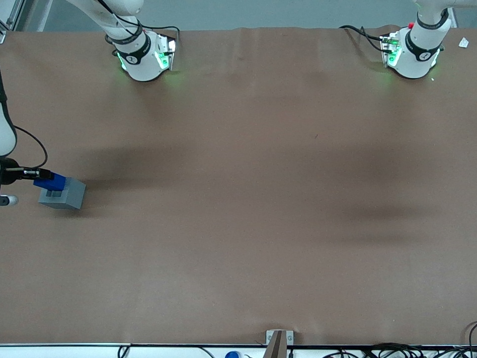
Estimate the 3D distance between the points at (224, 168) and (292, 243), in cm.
35.6
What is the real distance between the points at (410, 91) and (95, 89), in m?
1.232
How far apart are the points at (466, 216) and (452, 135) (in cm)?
30.2
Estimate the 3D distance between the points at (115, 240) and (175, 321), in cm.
33.3
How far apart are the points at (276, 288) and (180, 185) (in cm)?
47.8
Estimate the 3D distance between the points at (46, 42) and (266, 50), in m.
0.928
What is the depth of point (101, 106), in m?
1.261
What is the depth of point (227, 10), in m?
2.501
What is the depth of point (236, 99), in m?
1.258
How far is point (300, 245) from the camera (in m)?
1.060
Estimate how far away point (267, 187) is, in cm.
113.2
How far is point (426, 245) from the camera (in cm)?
104.8
